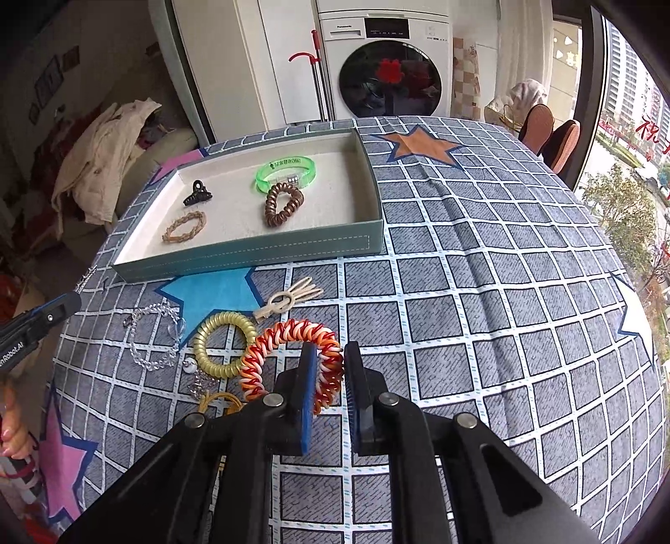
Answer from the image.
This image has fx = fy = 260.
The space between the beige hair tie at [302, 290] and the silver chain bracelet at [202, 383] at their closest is 53 mm.
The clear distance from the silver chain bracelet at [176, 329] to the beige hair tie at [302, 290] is 71 mm.
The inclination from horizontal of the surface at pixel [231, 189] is 0°.
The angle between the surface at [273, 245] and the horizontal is 87°.
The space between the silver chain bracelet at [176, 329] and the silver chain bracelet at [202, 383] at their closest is 25 mm.
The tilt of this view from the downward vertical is 39°.
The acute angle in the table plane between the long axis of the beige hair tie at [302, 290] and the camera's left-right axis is 33°.
